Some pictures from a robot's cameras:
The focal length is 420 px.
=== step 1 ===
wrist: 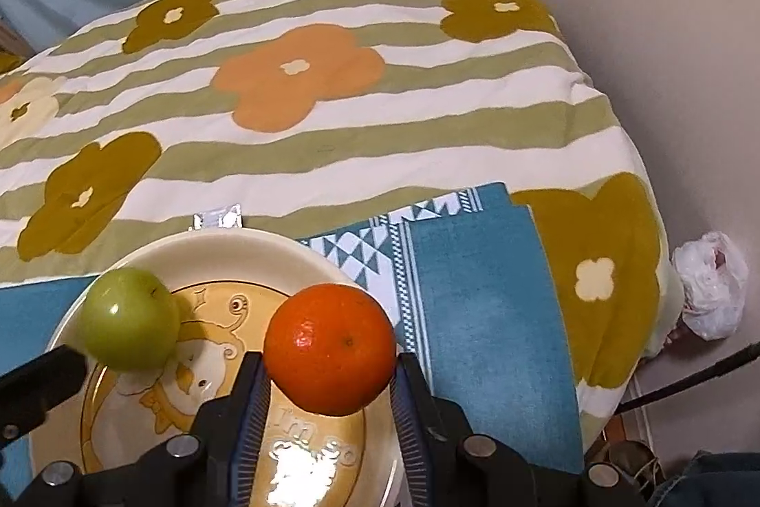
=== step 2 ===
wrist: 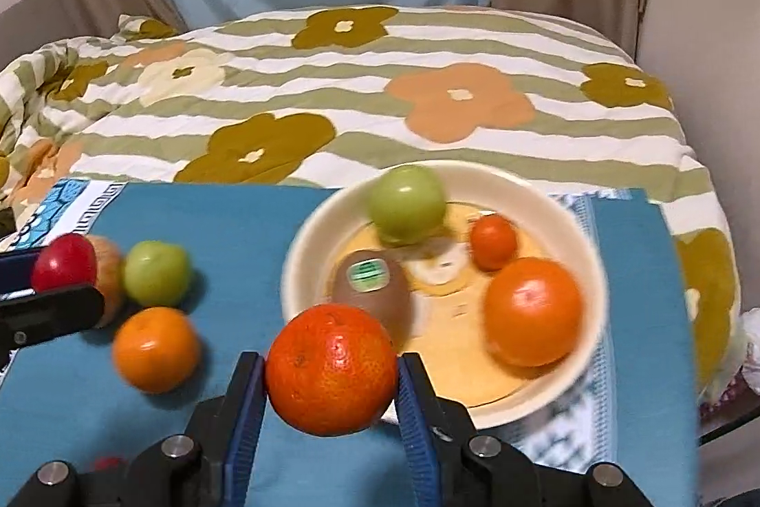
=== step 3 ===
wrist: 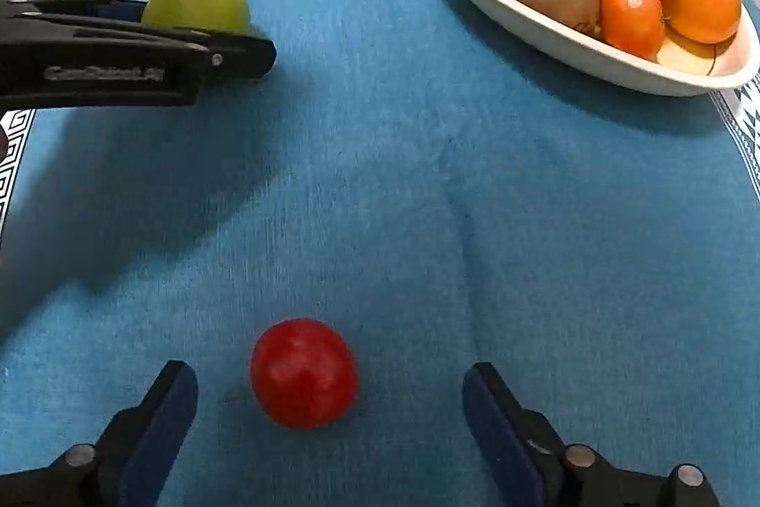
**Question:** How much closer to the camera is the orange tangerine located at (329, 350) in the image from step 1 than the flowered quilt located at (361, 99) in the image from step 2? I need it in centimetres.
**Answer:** 66.9 cm.

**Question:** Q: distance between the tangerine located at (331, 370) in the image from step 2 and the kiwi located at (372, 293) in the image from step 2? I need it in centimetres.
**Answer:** Approximately 13.2 cm.

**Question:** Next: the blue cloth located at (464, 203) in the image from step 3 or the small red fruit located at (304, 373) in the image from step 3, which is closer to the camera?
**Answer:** The small red fruit.

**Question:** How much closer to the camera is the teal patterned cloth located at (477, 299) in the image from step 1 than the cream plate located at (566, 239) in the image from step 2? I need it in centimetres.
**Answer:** 4.5 cm.

